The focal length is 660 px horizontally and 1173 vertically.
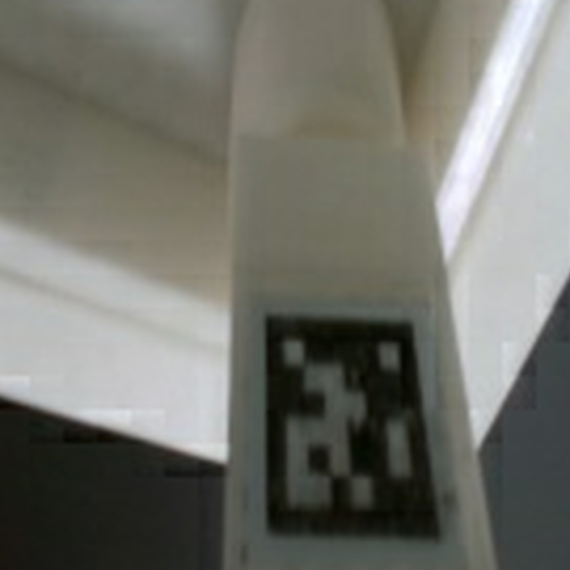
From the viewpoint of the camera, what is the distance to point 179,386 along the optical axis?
0.137 m

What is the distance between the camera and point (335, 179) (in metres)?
0.098

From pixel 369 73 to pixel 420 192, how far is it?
0.019 m

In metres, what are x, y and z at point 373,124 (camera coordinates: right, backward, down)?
(0.014, -0.106, -0.014)

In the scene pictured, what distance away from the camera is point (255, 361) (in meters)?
0.085

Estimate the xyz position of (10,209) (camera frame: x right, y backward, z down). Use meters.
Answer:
(-0.048, -0.120, -0.007)

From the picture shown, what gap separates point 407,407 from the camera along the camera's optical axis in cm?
8.1

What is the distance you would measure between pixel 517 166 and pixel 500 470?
97mm

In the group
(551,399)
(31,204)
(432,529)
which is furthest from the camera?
(551,399)

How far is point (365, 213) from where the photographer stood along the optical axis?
0.095 meters

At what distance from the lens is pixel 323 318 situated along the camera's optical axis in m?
0.087

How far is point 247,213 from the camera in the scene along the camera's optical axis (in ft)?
0.316

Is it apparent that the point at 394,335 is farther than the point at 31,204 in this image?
No

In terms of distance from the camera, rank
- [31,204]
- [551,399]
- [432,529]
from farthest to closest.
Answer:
[551,399]
[31,204]
[432,529]

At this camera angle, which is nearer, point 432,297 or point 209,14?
point 432,297

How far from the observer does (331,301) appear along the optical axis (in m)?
0.088

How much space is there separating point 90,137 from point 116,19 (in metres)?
0.014

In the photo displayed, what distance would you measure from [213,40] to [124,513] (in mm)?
105

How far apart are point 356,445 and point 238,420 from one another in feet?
0.047

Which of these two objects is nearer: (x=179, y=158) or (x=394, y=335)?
(x=394, y=335)

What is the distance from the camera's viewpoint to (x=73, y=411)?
141 mm

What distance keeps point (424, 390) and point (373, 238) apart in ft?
0.053

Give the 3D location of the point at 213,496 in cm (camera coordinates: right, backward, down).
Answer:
(-2.2, -20.1, 3.6)
